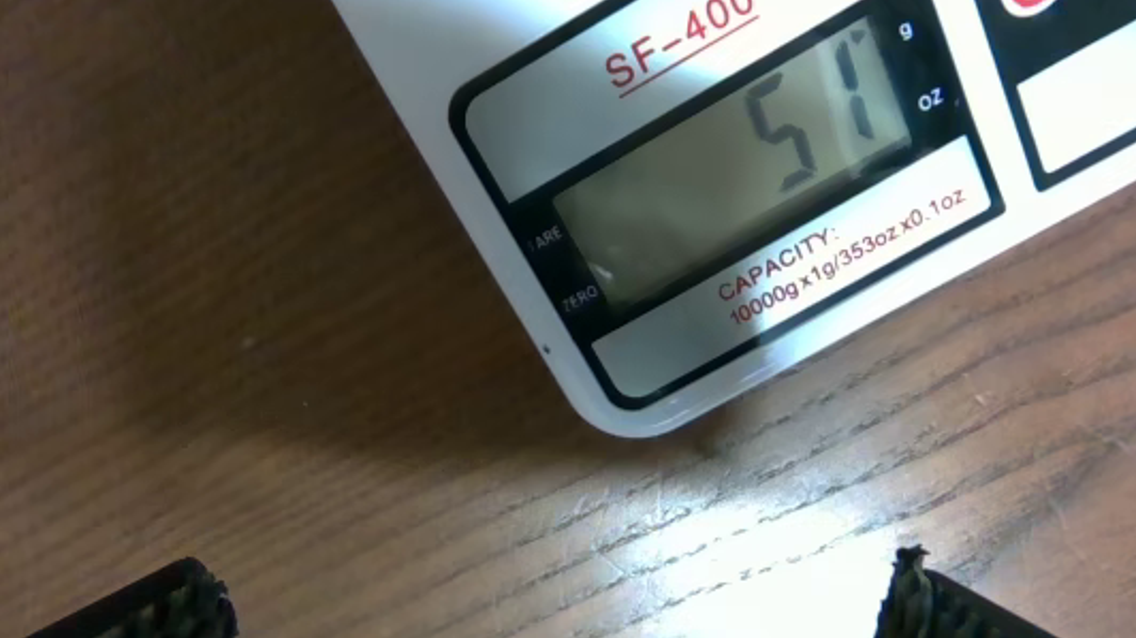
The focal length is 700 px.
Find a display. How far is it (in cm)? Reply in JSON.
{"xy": [795, 133], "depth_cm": 10.2}
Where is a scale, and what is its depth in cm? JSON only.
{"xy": [737, 154], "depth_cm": 10.2}
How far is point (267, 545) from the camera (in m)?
0.136
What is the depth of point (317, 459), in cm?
13.2
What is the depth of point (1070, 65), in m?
0.101
